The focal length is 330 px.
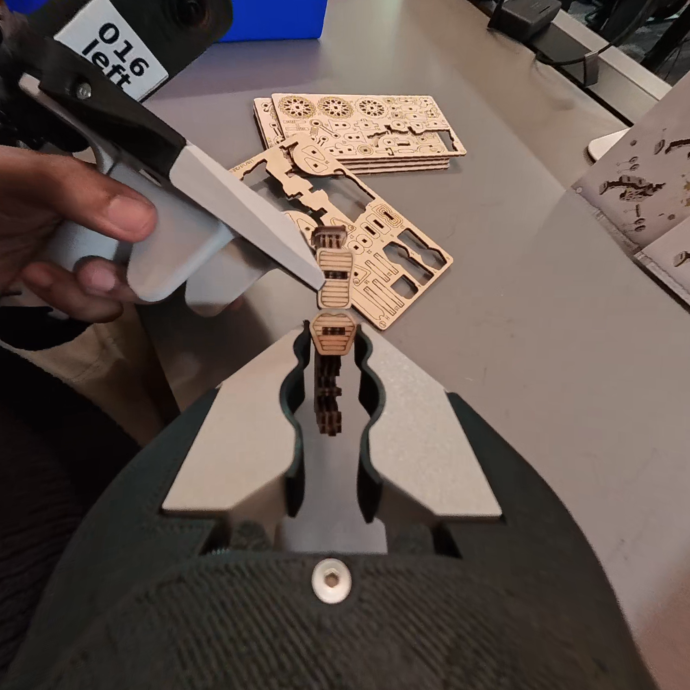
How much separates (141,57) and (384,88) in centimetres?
27.9

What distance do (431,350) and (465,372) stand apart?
2.6 centimetres

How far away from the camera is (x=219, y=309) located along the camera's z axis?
0.533 ft

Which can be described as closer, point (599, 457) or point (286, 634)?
point (286, 634)

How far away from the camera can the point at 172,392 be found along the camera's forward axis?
0.18 m

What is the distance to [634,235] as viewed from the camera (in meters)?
0.31

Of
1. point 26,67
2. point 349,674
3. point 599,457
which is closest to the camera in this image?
point 349,674

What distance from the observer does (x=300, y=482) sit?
0.241ft

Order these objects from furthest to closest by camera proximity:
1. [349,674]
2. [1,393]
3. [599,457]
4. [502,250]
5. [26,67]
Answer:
1. [502,250]
2. [599,457]
3. [1,393]
4. [26,67]
5. [349,674]

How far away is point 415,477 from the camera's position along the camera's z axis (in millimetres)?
69

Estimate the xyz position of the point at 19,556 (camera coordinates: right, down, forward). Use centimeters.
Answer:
(-12.0, 7.8, 11.4)

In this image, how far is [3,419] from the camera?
0.487 ft

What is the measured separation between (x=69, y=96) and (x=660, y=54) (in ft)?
9.32

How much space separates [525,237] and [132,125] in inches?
11.56

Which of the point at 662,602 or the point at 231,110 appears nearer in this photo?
the point at 662,602

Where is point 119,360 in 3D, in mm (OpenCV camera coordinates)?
(-138, 10, 195)

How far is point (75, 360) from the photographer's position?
20.0cm

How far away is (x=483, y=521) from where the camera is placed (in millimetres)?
62

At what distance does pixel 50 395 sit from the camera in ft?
0.58

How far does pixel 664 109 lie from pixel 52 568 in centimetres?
48.5

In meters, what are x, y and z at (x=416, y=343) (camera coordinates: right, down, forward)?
(0.048, 0.000, 0.223)

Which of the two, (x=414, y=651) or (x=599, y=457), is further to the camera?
(x=599, y=457)

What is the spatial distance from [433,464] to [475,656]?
0.03 meters
